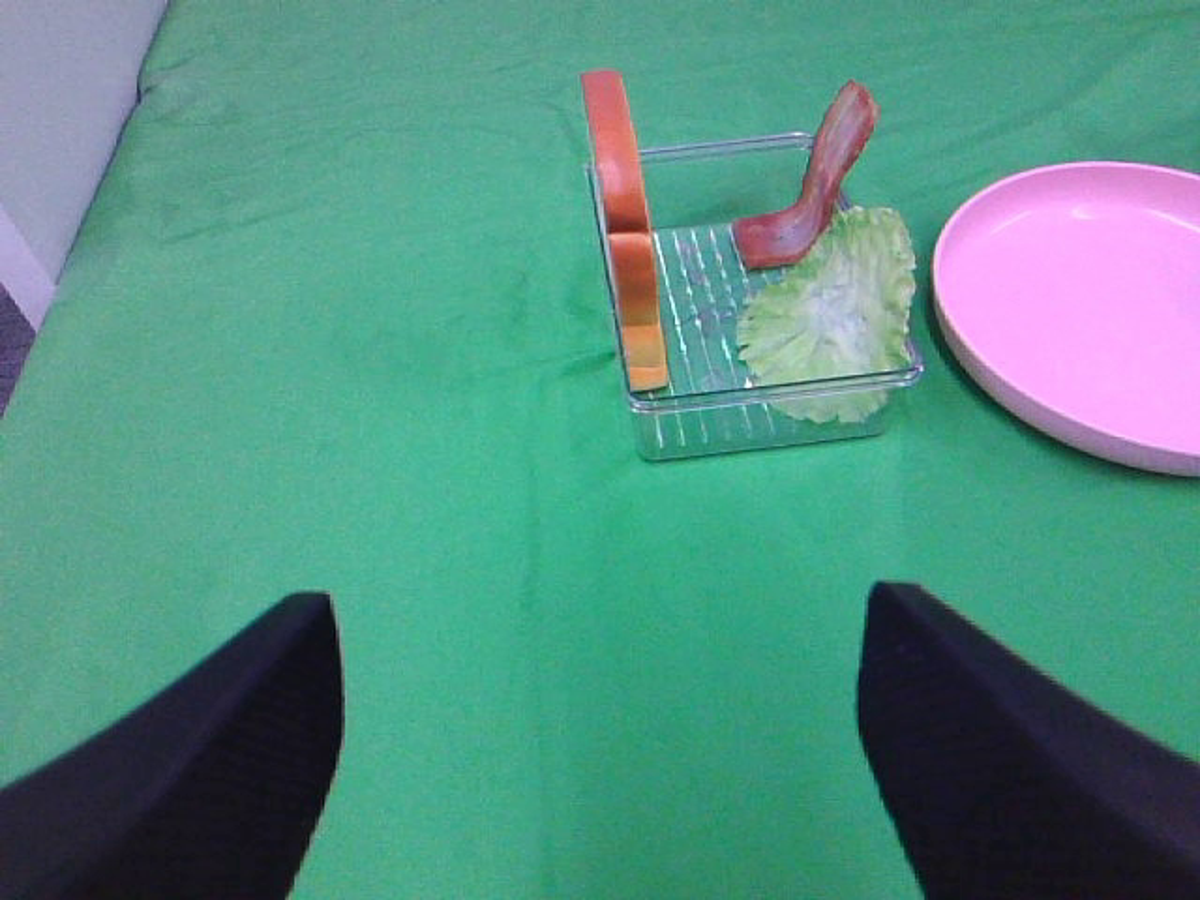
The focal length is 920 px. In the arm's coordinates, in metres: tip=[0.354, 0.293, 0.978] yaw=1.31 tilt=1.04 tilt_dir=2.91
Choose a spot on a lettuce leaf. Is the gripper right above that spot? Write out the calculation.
Lettuce leaf: at (831, 300)
Spot straight below the gripper: below the image
Offset right in the image ≈ 0.114 m
Offset up in the image ≈ 0.292 m
Image right, in the arm's axes = (cos(yaw), sin(yaw)) = (cos(1.31), sin(1.31)) = (0.258, 0.966)
Image up, in the arm's axes = (-sin(yaw), cos(yaw)) = (-0.966, 0.258)
Move = offset right * image right + offset up * image up = 0.114 * (0.258, 0.966) + 0.292 * (-0.966, 0.258) = (-0.253, 0.185) m
Target = tip + move = (0.354, 0.293) + (-0.253, 0.185) = (0.101, 0.478) m
Length of the move = sqrt((-0.253)^2 + 0.185^2) = 0.313 m
Lined up (within 0.02 m)? 0.313 >= 0.02, so no
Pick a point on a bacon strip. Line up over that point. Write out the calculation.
Bacon strip: at (810, 188)
Spot straight below the gripper: below the image
Offset right in the image ≈ 0.114 m
Offset up in the image ≈ 0.373 m
Image right, in the arm's axes = (cos(yaw), sin(yaw)) = (cos(1.31), sin(1.31)) = (0.258, 0.966)
Image up, in the arm's axes = (-sin(yaw), cos(yaw)) = (-0.966, 0.258)
Move = offset right * image right + offset up * image up = 0.114 * (0.258, 0.966) + 0.373 * (-0.966, 0.258) = (-0.331, 0.206) m
Target = tip + move = (0.354, 0.293) + (-0.331, 0.206) = (0.023, 0.499) m
Length of the move = sqrt((-0.331)^2 + 0.206^2) = 0.390 m
Already lined up (within 0.02 m)? 0.390 >= 0.02, so no
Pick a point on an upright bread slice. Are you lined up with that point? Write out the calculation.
Upright bread slice: at (623, 225)
Spot straight below the gripper: below the image
Offset right in the image ≈ 0.007 m
Offset up in the image ≈ 0.257 m
Image right, in the arm's axes = (cos(yaw), sin(yaw)) = (cos(1.31), sin(1.31)) = (0.258, 0.966)
Image up, in the arm's axes = (-sin(yaw), cos(yaw)) = (-0.966, 0.258)
Move = offset right * image right + offset up * image up = 0.007 * (0.258, 0.966) + 0.257 * (-0.966, 0.258) = (-0.246, 0.073) m
Target = tip + move = (0.354, 0.293) + (-0.246, 0.073) = (0.108, 0.366) m
Length of the move = sqrt((-0.246)^2 + 0.073^2) = 0.257 m
Lined up (within 0.02 m)? 0.257 >= 0.02, so no
